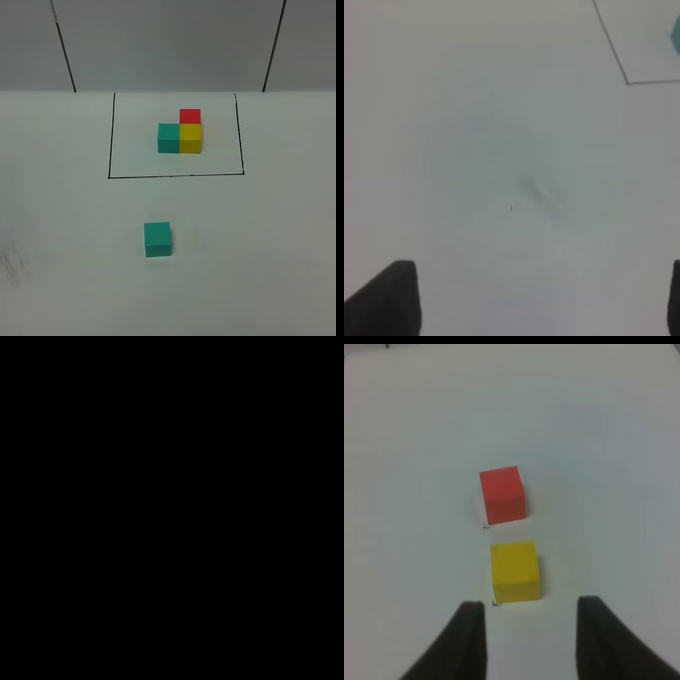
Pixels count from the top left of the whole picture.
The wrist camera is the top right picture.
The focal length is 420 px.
**Question:** Give the depth of pixel (449, 253) relative to the camera. I need it in centimetres.
**Answer:** approximately 40.8 cm

**Question:** So how far away from us is the bare bench at (485, 140) in this picture (centimetres)?
**Answer:** approximately 49.5 cm

**Question:** i need the depth for pixel (581, 80)
I need it in centimetres.
**Answer:** approximately 56.0 cm

**Question:** distance camera pixel (604, 54)
I need it in centimetres.
**Answer:** approximately 59.4 cm

**Question:** How far do you reckon pixel (636, 50) is from the bare bench at (485, 140) (centimetres)?
**Answer:** approximately 26.8 cm

**Question:** Which one is closer up, pixel (619, 107) or pixel (506, 209)?
**Answer:** pixel (506, 209)

**Question:** What is the depth value of pixel (622, 283) (centimetres)?
**Answer:** approximately 38.7 cm

